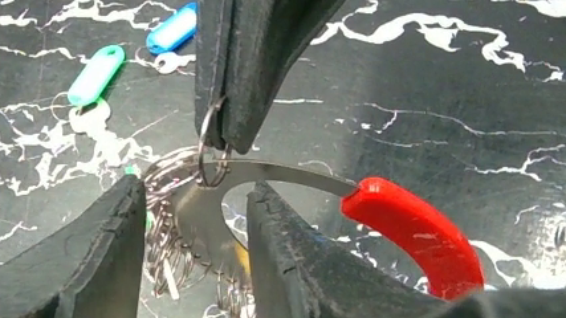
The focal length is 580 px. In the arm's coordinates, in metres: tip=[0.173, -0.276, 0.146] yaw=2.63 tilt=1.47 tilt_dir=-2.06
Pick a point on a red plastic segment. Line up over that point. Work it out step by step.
Red plastic segment: pixel (383, 206)
Where the gripper would land: (202, 204)
Error right in the image ≈ 0.048 m
Error up in the image ≈ -0.004 m
Image right, in the arm's axes = (cos(yaw), sin(yaw)) = (cos(2.63), sin(2.63)) = (-0.872, 0.490)
Image up, in the arm's axes = (-sin(yaw), cos(yaw)) = (-0.490, -0.872)
Move = error right * image right + error up * image up = 0.048 * (-0.872, 0.490) + (-0.004) * (-0.490, -0.872) = (-0.040, 0.027) m
Goal = tip + move = (0.173, -0.276) + (-0.040, 0.027) = (0.133, -0.249) m
Distance to move = sqrt((-0.040)^2 + 0.027^2) = 0.048 m
Lined up before the move (within 0.02 m)? 0.048 >= 0.02, so no
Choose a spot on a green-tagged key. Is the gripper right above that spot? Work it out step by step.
Green-tagged key: pixel (106, 61)
Where the gripper would land: (202, 204)
Error right in the image ≈ -0.089 m
Error up in the image ≈ 0.162 m
Image right, in the arm's axes = (cos(yaw), sin(yaw)) = (cos(2.63), sin(2.63)) = (-0.872, 0.490)
Image up, in the arm's axes = (-sin(yaw), cos(yaw)) = (-0.490, -0.872)
Move = error right * image right + error up * image up = -0.089 * (-0.872, 0.490) + 0.162 * (-0.490, -0.872) = (-0.002, -0.185) m
Goal = tip + move = (0.173, -0.276) + (-0.002, -0.185) = (0.171, -0.461) m
Distance to move = sqrt((-0.002)^2 + (-0.185)^2) = 0.185 m
Lined up (within 0.02 m)? 0.185 >= 0.02, so no
